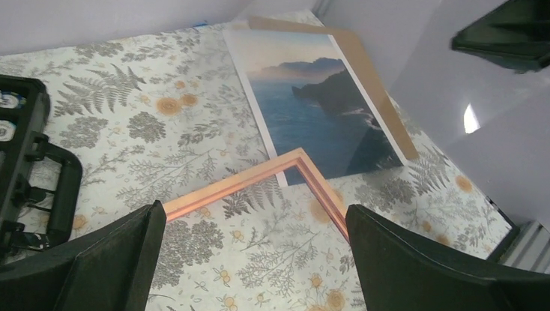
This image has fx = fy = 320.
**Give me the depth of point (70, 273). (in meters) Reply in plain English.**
About 0.073 meters from the camera.

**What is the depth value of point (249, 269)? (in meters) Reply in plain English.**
About 0.442 meters from the camera.

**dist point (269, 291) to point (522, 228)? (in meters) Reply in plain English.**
~0.595 meters

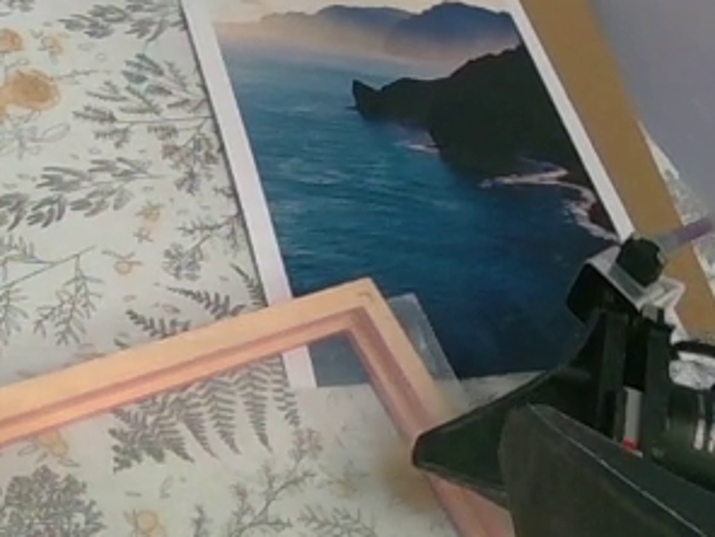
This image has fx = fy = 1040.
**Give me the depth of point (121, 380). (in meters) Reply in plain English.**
About 0.479 meters from the camera.

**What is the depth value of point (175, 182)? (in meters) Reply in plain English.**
About 0.589 meters from the camera.

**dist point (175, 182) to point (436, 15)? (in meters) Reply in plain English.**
~0.292 meters

